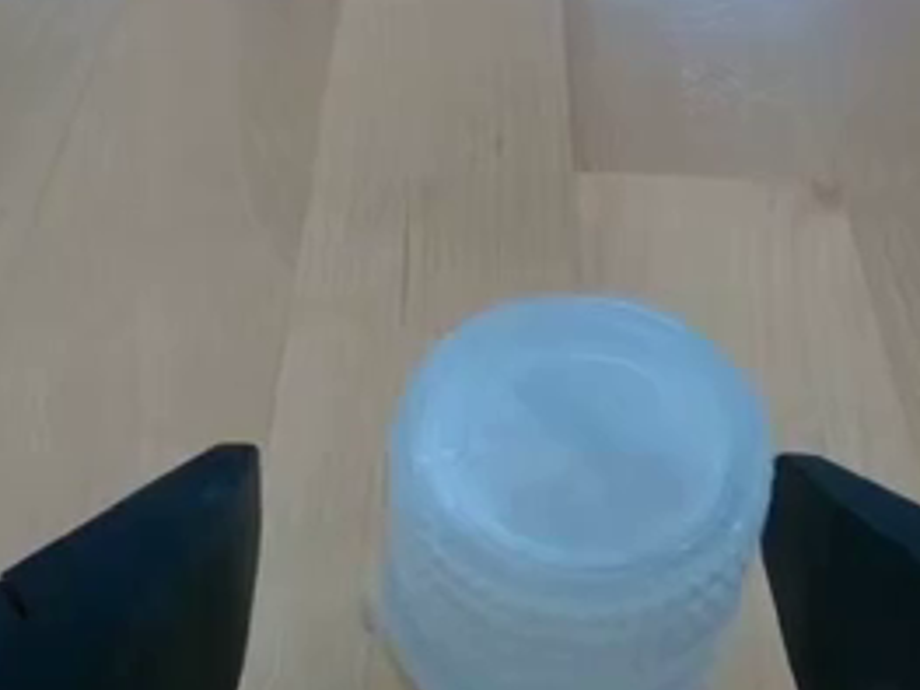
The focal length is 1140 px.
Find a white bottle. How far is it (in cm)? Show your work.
Pixel: (582, 436)
Edge pixels: (385, 561), (736, 593)
Size in pixels = sqrt((736 - 385)^2 + (593 - 561)^2) = 352 px
Physical size: about 3.0 cm
Depth = focal length * physical size / size in pixels = 1140 * 3.0 / 352 = 9.7 cm
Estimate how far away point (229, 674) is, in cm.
8.7
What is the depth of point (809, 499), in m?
0.093
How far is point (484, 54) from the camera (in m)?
0.229
